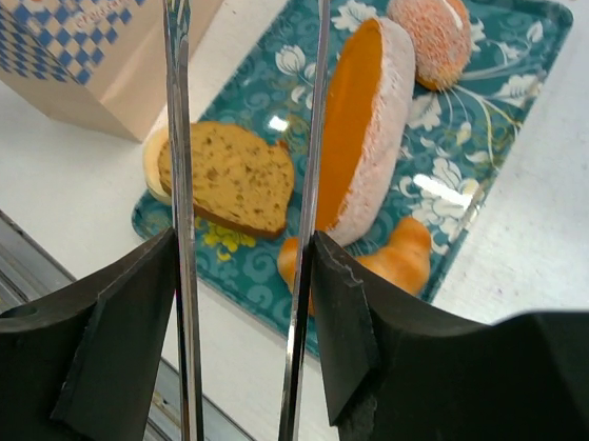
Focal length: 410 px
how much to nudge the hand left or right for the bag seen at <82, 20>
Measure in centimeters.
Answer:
Looks like 14.3 centimeters left.
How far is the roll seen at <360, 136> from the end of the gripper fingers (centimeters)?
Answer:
Approximately 18.1 centimeters.
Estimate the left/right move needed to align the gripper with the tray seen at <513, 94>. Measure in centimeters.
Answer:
Should be 22.6 centimeters right.
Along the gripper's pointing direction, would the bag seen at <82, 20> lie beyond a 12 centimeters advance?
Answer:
Yes
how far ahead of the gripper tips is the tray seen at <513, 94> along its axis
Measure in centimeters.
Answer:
Approx. 21.4 centimeters.
